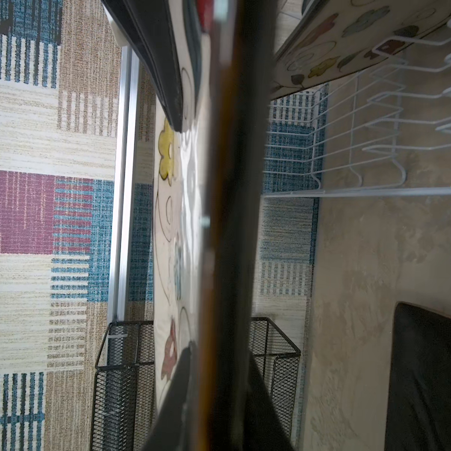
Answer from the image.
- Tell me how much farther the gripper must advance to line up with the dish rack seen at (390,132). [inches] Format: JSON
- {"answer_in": 11.6}
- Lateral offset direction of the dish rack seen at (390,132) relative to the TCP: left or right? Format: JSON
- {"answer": "right"}
